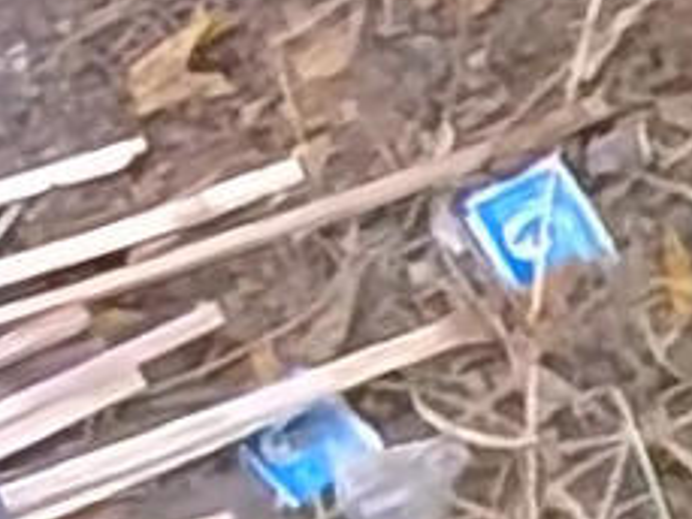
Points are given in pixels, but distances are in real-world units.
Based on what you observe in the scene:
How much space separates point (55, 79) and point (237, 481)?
0.257 meters

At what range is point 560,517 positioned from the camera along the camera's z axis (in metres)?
0.987

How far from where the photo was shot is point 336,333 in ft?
3.484

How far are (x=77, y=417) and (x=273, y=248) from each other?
0.466ft

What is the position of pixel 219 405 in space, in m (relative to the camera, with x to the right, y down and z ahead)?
(-0.065, 0.075, 1.025)

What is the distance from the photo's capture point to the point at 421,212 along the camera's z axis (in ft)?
3.520

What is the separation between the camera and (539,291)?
3.438 feet

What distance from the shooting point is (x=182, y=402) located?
1.030m

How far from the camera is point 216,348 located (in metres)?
1.053

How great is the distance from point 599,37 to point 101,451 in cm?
35.3

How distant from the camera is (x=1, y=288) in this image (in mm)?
1058

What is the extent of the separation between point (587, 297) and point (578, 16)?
0.168m

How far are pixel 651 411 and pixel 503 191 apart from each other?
0.144 m

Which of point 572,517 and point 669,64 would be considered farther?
point 669,64

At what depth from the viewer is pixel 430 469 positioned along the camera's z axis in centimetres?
99.3

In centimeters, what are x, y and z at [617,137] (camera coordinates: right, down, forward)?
(14.2, -6.4, 108.4)

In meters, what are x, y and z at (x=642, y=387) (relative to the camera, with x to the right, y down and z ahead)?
(0.146, 0.064, 1.020)

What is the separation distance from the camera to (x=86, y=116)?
1.114 m

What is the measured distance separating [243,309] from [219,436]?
79 mm
